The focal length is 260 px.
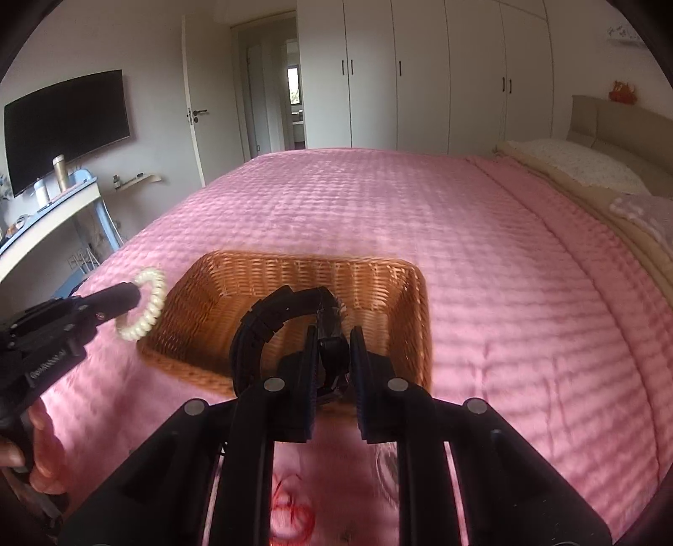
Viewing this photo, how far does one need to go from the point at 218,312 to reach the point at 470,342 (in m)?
0.315

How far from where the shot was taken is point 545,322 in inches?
10.71

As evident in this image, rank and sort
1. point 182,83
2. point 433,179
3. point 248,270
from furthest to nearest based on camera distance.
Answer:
point 182,83
point 433,179
point 248,270

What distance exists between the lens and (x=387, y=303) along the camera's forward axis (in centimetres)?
30.8

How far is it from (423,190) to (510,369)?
0.554 m

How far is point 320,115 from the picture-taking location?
67.96 inches

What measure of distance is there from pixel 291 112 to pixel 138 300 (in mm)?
4446

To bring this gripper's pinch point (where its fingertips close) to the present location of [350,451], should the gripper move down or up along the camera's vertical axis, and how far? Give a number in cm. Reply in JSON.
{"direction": "down", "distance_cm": 11.7}

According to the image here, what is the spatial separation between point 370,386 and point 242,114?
122.03 inches

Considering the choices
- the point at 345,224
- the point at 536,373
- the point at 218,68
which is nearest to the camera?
the point at 536,373

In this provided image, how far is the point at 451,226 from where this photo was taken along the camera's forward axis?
0.495 metres

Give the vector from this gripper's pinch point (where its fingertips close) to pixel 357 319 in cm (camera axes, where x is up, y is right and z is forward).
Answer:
(-1.8, 2.5, 17.2)

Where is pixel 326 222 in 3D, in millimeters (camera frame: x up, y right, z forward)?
(102, -18, 517)

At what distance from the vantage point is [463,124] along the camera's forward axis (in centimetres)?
157.0

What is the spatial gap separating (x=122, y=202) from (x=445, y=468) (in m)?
2.031

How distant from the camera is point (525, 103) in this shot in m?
1.296

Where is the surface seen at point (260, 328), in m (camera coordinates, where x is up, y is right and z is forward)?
(-0.032, -0.043, 0.142)

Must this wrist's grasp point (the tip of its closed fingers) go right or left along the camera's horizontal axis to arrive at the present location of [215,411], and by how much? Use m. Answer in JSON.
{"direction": "left", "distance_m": 0.037}

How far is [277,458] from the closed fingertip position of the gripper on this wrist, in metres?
0.142

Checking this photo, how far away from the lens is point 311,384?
3.16 inches

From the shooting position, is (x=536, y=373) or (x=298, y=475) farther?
(x=536, y=373)

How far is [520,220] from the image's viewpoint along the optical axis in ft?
1.727

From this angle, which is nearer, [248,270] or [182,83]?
[248,270]

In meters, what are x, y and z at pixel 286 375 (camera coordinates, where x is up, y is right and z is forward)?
(-0.036, -0.017, 0.085)

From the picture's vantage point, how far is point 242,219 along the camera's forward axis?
0.556 m

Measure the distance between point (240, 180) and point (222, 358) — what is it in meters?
0.743
